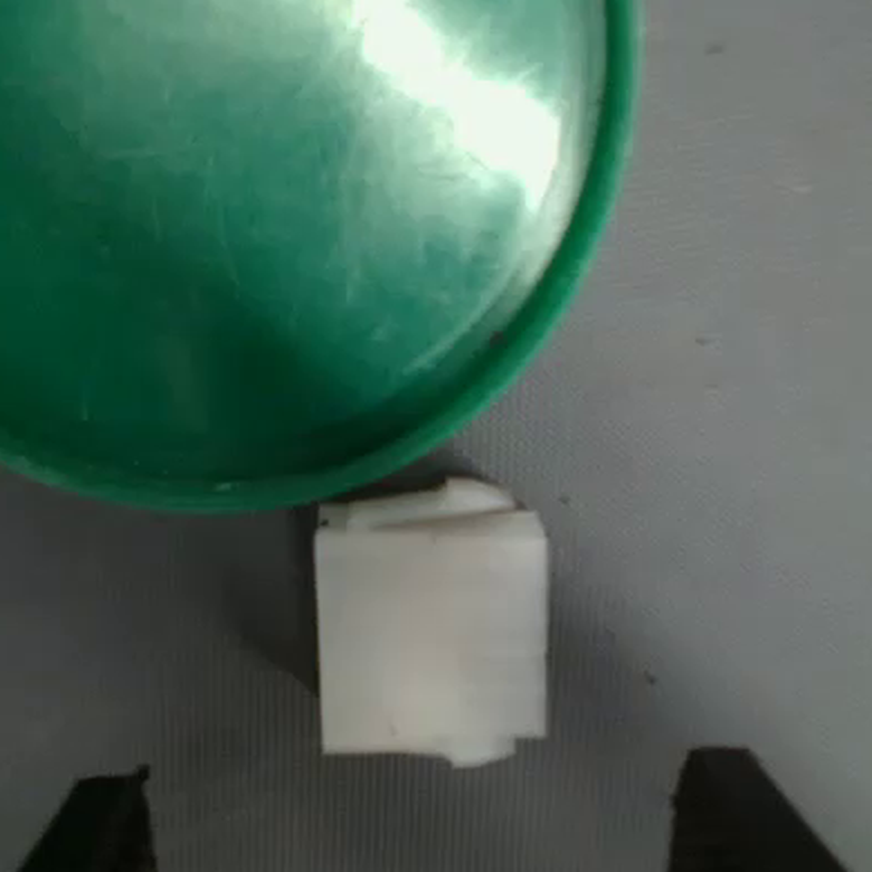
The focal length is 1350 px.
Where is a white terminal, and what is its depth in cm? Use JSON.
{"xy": [432, 636], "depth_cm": 14.5}
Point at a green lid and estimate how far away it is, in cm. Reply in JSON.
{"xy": [168, 202], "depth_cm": 14.1}
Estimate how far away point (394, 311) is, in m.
0.144
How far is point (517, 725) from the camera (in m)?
0.146
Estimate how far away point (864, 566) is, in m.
0.155
